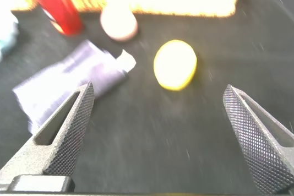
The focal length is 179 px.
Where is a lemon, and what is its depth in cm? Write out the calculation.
Position in the image: (175, 65)
Edges: (154, 57), (194, 73)
Size in pixels = √((194 - 154)² + (73 - 57)²) = 43 px
Actual size ≈ 6.8 cm
Distance = focal length × actual size / size in pixels = 179 × 6.8 / 43 = 28.3 cm
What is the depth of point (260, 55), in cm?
32.5
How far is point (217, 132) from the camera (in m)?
0.28
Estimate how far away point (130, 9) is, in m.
0.39
